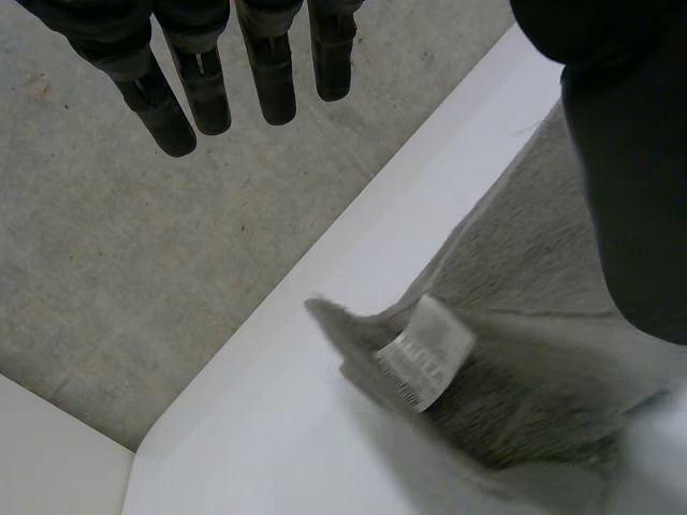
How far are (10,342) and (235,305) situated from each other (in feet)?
0.99

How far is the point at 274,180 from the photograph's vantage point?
653mm

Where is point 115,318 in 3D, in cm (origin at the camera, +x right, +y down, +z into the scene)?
(-33.1, 8.2, 60.5)

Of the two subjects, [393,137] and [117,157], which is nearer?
[117,157]

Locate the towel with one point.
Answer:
(537, 376)

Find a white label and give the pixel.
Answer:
(428,352)

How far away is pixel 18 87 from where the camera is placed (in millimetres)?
529

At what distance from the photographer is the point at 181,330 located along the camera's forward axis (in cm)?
63.8

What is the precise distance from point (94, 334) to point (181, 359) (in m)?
0.13

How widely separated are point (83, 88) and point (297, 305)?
40.3cm

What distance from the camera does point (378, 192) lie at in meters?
0.63

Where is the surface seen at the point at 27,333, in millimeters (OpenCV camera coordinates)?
(-434, 99, 571)

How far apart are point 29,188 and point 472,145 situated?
0.57 metres

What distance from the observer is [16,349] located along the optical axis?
1.870ft

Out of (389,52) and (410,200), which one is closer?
(410,200)

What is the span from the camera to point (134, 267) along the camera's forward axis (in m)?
0.60

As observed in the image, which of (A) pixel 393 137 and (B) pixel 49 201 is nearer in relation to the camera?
(B) pixel 49 201

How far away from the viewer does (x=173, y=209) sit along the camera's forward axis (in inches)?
24.00

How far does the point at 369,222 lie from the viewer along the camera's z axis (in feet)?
1.86
